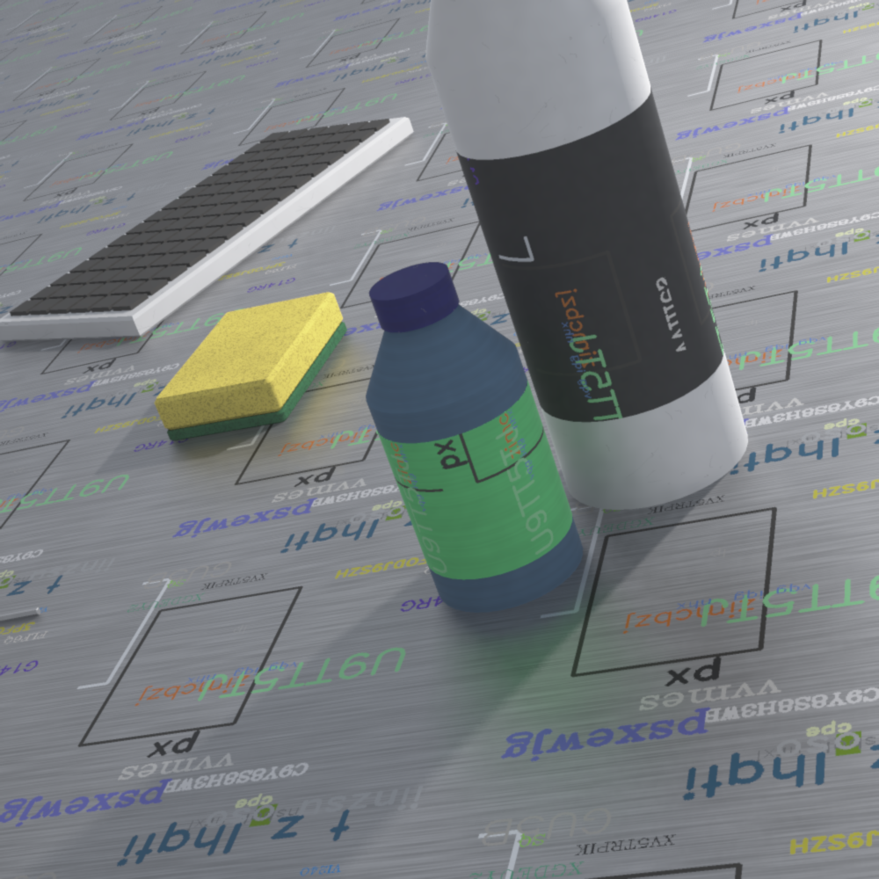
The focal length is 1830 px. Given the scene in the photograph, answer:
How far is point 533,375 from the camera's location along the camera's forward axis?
2.348 feet

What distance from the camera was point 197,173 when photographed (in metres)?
1.384

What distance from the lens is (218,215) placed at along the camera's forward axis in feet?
3.957

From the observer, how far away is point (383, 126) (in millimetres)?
1277

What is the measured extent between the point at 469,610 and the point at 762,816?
18.0 centimetres

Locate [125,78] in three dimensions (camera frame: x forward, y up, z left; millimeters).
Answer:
(1794, 354, 308)

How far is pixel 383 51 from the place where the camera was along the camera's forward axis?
154.5 cm

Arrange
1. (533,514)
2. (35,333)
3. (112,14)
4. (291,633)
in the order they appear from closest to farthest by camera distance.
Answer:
1. (533,514)
2. (291,633)
3. (35,333)
4. (112,14)

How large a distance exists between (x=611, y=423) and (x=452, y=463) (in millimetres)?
78

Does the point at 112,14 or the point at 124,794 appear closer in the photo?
the point at 124,794

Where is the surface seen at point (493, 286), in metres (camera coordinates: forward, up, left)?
(0.977, 0.081, -0.029)

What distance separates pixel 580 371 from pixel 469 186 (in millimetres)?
81

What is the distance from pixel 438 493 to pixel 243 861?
15.0 cm

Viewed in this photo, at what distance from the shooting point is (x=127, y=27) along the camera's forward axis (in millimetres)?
2046

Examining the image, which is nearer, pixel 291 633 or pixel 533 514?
pixel 533 514

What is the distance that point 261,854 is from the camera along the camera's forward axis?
1.945ft

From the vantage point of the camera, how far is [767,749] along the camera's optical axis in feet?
1.831

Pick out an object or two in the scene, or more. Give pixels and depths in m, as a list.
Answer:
- sponge [251,367]: 0.915 m
- keyboard [201,234]: 1.176 m
